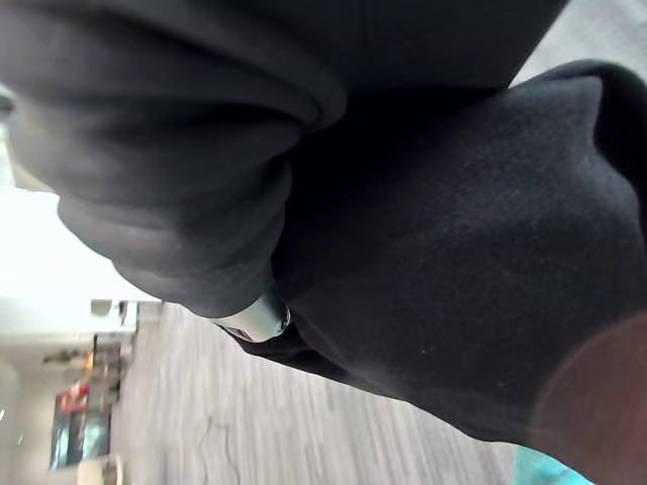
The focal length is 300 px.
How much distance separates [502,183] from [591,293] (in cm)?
3.3

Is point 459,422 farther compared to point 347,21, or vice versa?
point 459,422

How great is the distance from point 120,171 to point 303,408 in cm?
112.7

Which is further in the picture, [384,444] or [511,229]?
[384,444]

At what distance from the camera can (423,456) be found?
70.7cm

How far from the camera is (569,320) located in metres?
0.073

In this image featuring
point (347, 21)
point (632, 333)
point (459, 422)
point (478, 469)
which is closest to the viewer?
point (347, 21)

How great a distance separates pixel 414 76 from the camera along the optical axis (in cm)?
6.4

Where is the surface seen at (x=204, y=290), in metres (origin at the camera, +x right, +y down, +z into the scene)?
(-0.025, 0.008, 0.069)

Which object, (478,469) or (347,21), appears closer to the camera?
(347,21)

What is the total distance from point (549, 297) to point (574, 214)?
0.021 meters

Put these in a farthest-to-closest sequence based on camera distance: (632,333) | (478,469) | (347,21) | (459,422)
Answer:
(478,469) → (459,422) → (632,333) → (347,21)

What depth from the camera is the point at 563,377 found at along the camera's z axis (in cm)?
7.5

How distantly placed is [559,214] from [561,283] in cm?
1.7

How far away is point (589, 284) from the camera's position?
73mm

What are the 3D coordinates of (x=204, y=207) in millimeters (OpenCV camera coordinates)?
(-20, -9, 55)

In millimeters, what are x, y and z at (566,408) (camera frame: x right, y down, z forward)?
(63, 39, 76)

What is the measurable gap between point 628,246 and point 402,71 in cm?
6.7

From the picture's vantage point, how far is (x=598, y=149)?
7.3cm

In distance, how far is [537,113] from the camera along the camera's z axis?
72 millimetres

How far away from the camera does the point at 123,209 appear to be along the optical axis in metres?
0.051

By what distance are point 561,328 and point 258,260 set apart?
75 millimetres

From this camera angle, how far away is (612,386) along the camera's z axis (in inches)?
2.84
